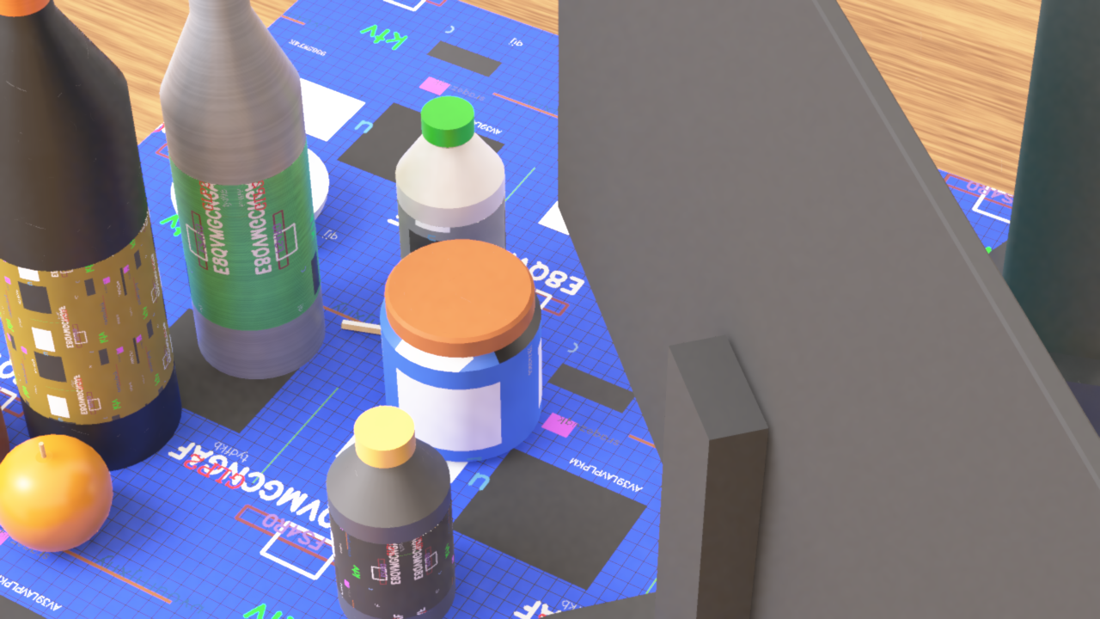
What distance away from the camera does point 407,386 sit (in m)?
1.220

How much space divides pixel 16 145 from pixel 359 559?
267 mm

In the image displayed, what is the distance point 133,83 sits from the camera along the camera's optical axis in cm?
283.8

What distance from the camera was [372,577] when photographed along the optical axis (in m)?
1.135

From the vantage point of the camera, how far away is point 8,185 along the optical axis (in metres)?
1.104

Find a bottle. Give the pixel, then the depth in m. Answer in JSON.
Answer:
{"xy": [391, 522], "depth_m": 1.106}

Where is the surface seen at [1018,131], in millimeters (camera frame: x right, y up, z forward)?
(583, 222, 2770)

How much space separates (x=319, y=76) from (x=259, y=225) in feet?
1.004

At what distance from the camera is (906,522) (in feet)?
2.473

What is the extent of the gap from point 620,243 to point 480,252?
155mm

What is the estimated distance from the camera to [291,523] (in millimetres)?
1224

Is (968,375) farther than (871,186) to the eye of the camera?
No

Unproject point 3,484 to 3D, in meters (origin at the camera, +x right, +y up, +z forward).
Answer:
(-0.289, -0.093, 1.178)

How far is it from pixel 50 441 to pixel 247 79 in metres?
0.221

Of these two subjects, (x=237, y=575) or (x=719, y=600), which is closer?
(x=719, y=600)

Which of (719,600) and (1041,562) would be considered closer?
(1041,562)

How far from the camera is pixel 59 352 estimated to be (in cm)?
118.4

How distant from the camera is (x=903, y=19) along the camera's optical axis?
9.630 feet
